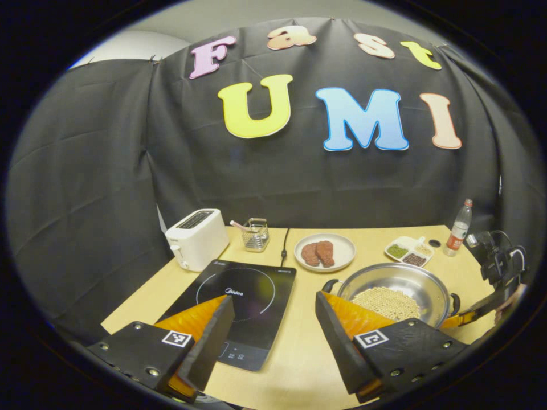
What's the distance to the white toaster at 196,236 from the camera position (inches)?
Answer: 21.7 inches or so.
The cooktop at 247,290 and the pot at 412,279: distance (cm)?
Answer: About 46.5 centimeters.
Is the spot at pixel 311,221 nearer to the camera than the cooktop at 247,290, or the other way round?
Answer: That's the cooktop at 247,290.
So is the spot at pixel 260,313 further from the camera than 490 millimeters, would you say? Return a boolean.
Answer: false
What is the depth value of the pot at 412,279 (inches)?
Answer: It's about 14.1 inches away.
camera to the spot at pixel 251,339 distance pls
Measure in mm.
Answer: Estimated at 272 millimeters.
